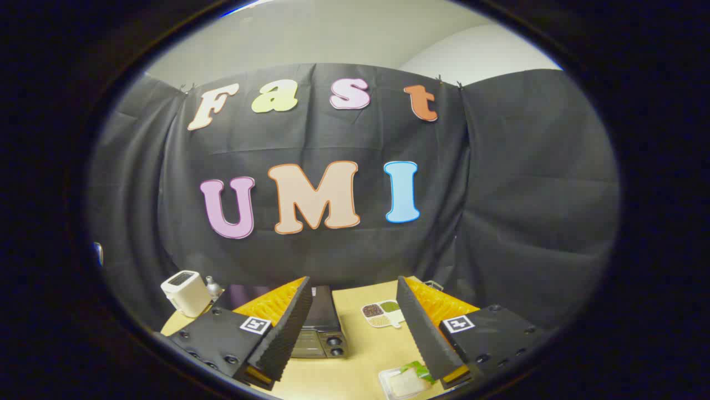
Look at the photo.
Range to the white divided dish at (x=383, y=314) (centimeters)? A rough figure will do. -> Approximately 56 cm
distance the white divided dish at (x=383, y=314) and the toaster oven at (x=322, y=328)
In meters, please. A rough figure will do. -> Approximately 0.35 m
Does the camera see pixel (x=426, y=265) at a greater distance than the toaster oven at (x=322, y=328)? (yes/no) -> Yes
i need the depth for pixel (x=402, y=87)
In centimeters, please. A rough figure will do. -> Approximately 76 cm
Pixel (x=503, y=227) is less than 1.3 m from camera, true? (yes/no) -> Yes
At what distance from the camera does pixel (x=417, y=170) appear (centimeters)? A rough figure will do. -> Approximately 81 cm
